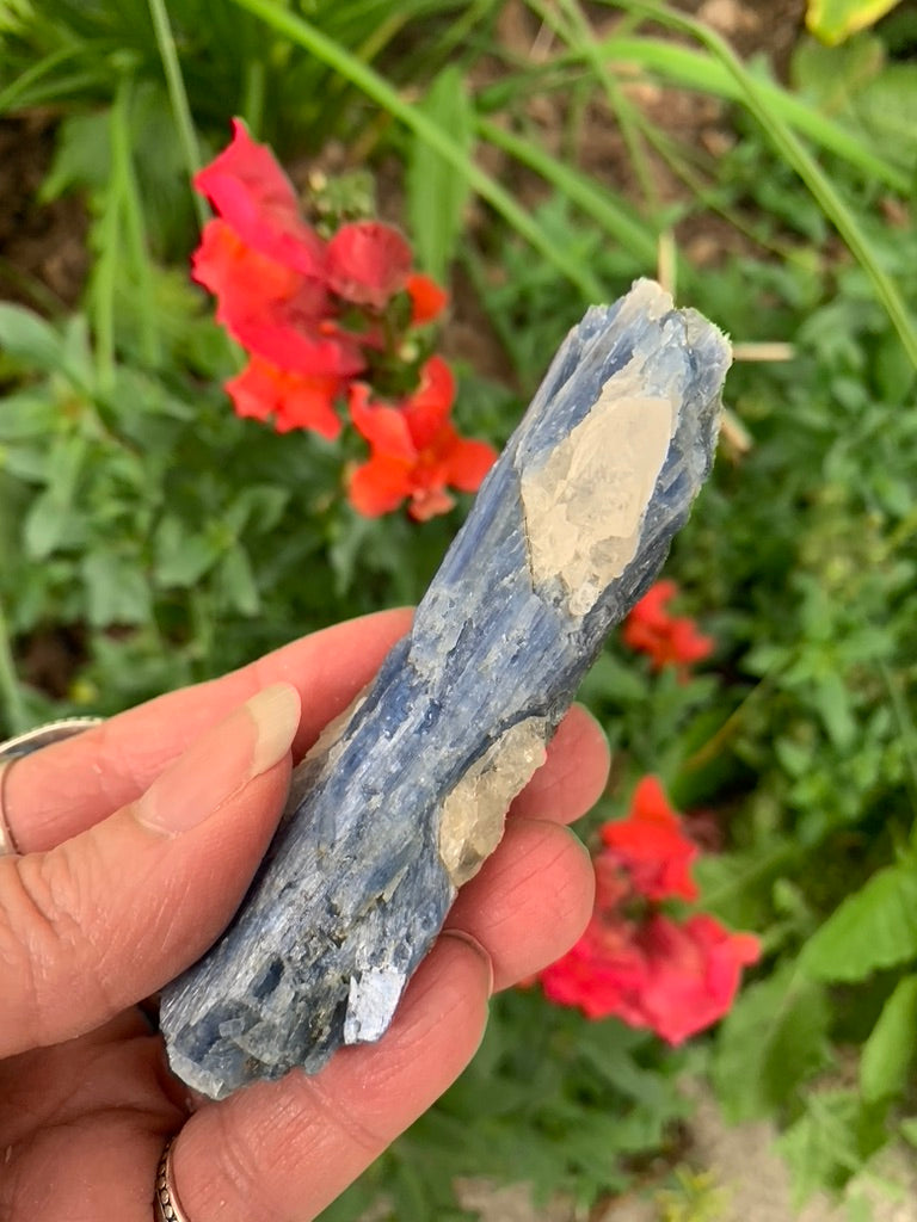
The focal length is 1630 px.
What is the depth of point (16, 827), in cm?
30.7
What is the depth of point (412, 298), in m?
0.318
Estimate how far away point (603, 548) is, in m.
0.249
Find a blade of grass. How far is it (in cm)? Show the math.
Location: (768, 92)
Endpoints: (607, 38), (910, 183)
Size in pixels = sqrt((910 - 607)^2 + (183 - 38)^2) = 336 px
Real size ≈ 7.8 cm
Depth = focal length * real size / size in pixels = 1630 * 7.8 / 336 = 37.8 cm
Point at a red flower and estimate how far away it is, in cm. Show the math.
Location: (328, 328)
Endpoints: (215, 160), (447, 508)
Size in pixels = sqrt((447 - 215)^2 + (508 - 160)^2) = 418 px
Real size ≈ 8.0 cm
Depth = focal length * real size / size in pixels = 1630 * 8.0 / 418 = 31.2 cm
